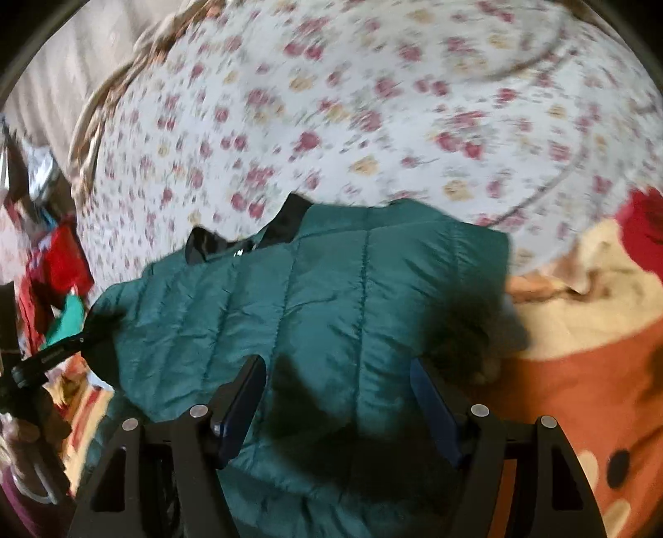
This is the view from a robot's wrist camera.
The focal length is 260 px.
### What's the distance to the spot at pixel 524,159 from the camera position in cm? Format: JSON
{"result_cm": 18.0}

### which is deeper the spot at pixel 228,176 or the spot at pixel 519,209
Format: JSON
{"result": "spot at pixel 228,176"}

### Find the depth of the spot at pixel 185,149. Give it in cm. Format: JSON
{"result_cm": 29.4}

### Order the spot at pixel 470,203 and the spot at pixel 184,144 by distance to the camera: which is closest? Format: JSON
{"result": "spot at pixel 470,203"}

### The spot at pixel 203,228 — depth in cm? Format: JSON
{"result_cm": 29.5}

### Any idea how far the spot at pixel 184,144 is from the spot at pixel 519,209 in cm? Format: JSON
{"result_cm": 44.7}

